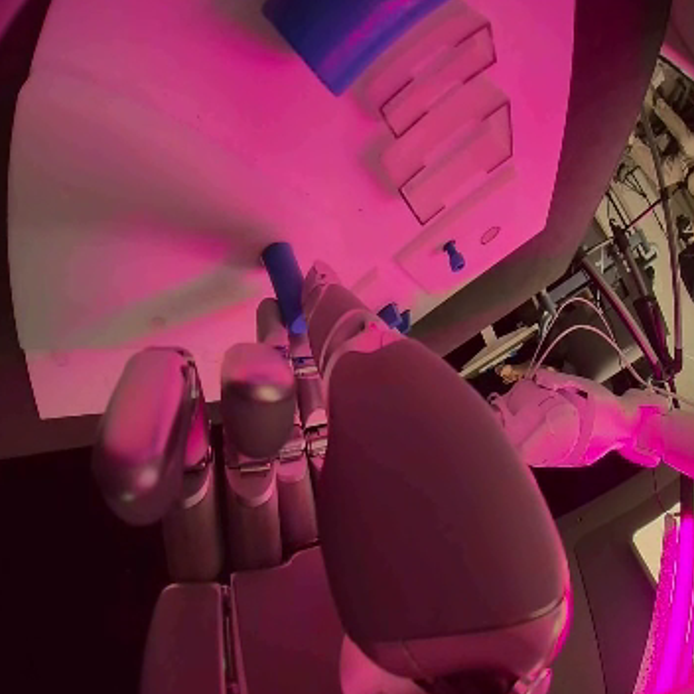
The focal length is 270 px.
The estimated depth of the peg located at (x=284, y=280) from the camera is 12.9 cm.
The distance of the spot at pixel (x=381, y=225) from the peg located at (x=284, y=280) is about 7.9 cm.
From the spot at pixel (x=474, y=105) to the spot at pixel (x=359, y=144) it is 5.6 cm.
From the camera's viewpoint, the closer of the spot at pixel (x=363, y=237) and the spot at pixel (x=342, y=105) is the spot at pixel (x=342, y=105).
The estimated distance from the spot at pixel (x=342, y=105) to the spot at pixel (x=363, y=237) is 8.4 cm.
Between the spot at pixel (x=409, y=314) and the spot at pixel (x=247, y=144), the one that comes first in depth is the spot at pixel (x=247, y=144).
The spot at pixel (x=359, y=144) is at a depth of 11.7 cm.
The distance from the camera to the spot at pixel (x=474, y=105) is 9.6 cm.
